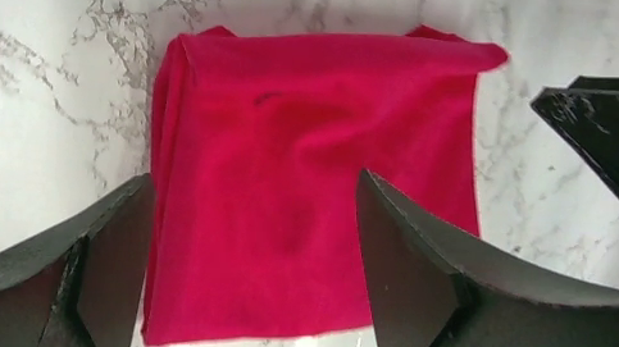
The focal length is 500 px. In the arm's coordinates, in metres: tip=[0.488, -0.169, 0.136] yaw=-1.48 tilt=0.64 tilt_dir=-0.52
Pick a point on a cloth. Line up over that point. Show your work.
Cloth: at (269, 126)
Spot straight below the gripper: (167, 86)
Gap right in the image ~ 0.047 m
Gap up in the image ~ -0.022 m
Image right, in the arm's axes = (cos(yaw), sin(yaw)) = (cos(-1.48), sin(-1.48)) = (0.091, -0.996)
Image up, in the arm's axes = (-sin(yaw), cos(yaw)) = (0.996, 0.091)
Move = gap right * image right + gap up * image up = 0.047 * (0.091, -0.996) + (-0.022) * (0.996, 0.091) = (-0.018, -0.049) m
Goal = tip + move = (0.488, -0.169) + (-0.018, -0.049) = (0.470, -0.218) m
Length of the move = sqrt((-0.018)**2 + (-0.049)**2) = 0.052 m
Lined up already (within 0.02 m)? 0.052 >= 0.02, so no
